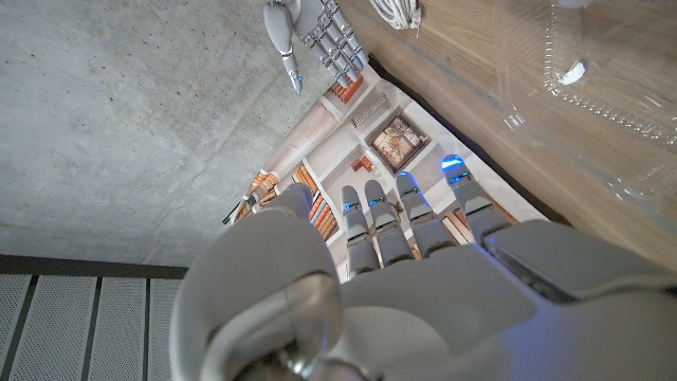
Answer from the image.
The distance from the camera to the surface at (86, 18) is 63cm.
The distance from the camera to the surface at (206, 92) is 87cm.
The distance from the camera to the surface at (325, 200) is 79cm.
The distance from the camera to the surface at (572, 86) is 22cm.
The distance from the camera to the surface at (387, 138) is 71cm.
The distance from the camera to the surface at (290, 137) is 93cm.
